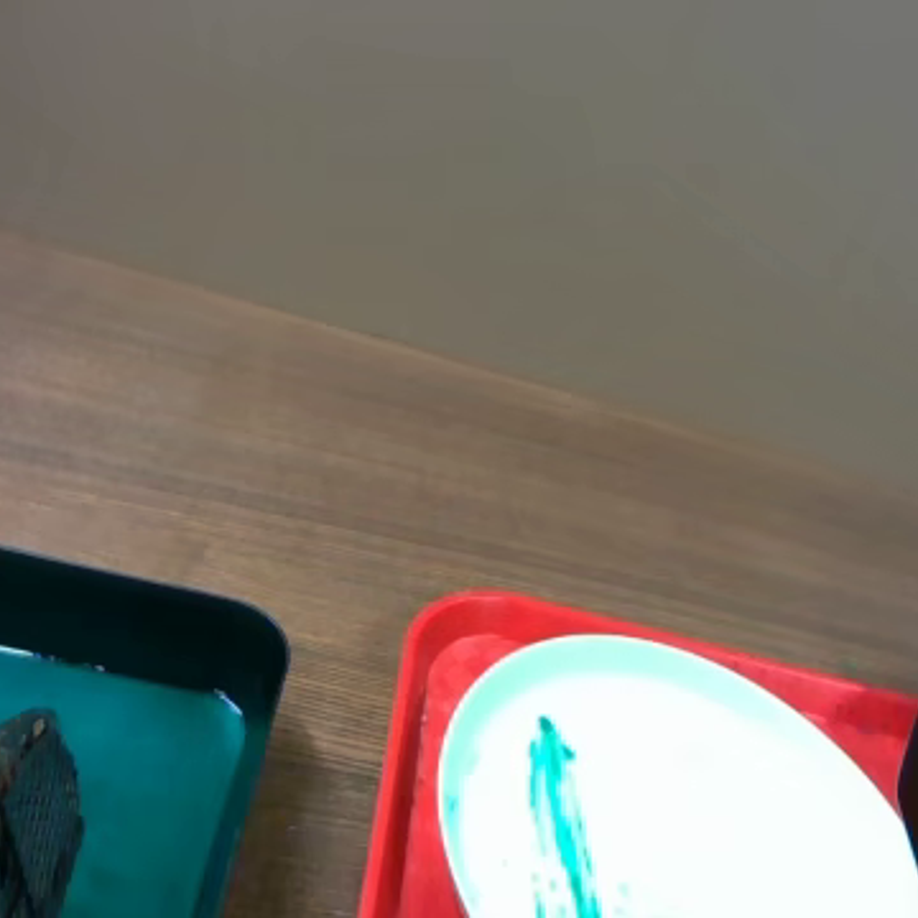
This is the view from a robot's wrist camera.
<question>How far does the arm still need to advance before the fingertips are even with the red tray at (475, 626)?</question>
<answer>22.5 centimetres</answer>
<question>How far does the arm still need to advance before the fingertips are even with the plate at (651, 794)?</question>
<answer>15.8 centimetres</answer>
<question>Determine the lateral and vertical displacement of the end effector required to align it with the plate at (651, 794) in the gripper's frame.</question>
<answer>6.1 centimetres right, 18.3 centimetres down</answer>
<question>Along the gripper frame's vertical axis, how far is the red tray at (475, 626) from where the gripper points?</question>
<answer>15.4 centimetres down</answer>
